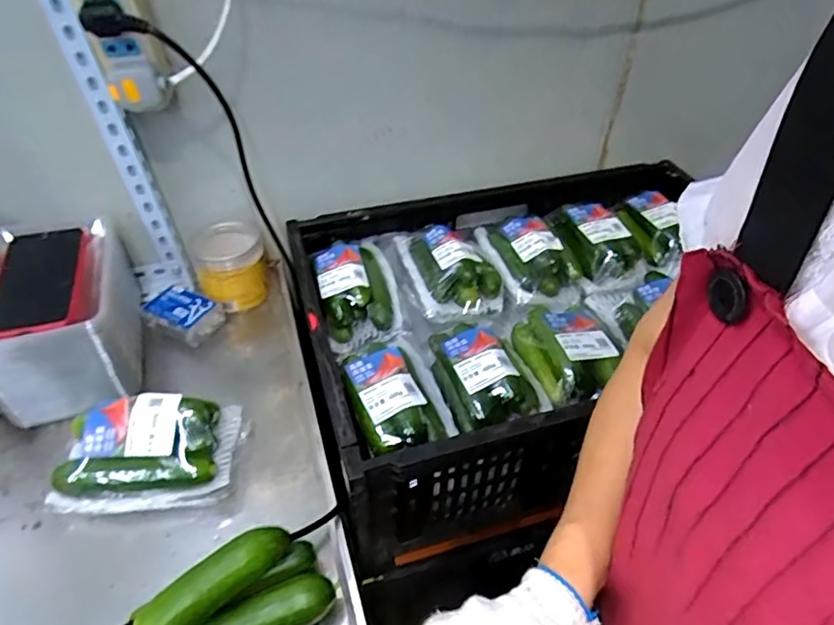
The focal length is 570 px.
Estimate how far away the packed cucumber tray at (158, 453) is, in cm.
53.1
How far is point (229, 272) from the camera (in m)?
0.680
